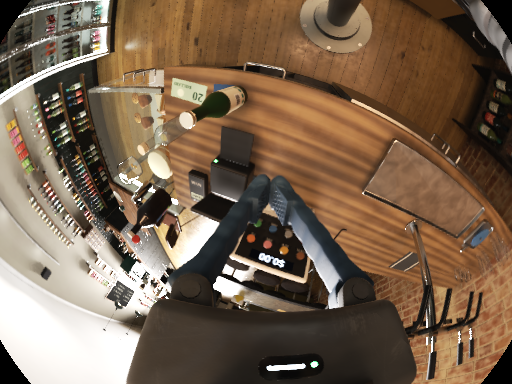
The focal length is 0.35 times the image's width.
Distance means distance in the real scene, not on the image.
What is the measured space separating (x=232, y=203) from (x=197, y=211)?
12.9 centimetres

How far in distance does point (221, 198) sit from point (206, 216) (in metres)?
0.115

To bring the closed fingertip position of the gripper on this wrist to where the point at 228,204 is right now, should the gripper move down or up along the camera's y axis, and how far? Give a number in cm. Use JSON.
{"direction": "down", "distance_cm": 4.3}

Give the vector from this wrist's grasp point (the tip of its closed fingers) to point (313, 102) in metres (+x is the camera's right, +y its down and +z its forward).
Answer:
(0.131, -0.221, 0.216)

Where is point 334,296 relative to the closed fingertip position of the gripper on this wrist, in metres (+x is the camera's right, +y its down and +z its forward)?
(0.026, 0.056, -0.103)

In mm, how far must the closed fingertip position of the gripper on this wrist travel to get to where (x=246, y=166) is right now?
377

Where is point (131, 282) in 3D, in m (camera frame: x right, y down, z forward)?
(-3.970, 2.886, 4.195)

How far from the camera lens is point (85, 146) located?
2.002m

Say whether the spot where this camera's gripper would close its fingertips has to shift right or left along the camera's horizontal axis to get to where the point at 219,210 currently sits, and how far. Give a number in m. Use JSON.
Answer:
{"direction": "left", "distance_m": 0.122}

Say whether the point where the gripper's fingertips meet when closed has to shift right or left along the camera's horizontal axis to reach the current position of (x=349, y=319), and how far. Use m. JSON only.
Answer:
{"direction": "right", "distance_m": 0.019}

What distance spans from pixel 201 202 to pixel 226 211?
84 mm

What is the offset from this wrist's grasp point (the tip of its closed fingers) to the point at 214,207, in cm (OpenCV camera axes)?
(-13.9, 5.0, 35.0)

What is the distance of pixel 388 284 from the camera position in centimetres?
149.8

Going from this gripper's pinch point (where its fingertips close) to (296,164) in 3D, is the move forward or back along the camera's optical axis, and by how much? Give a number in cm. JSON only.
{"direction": "forward", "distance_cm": 34.7}

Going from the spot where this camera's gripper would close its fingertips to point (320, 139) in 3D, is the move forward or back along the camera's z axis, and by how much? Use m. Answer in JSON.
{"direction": "forward", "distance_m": 0.272}

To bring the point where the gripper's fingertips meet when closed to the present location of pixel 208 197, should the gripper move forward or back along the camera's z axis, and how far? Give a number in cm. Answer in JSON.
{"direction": "forward", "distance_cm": 39.4}

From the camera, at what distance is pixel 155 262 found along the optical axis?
4.433 meters

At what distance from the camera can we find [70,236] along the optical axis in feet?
6.520

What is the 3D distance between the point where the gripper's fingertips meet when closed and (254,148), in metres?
0.383

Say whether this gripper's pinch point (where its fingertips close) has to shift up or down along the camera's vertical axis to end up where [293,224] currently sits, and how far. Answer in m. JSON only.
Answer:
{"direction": "down", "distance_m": 0.028}
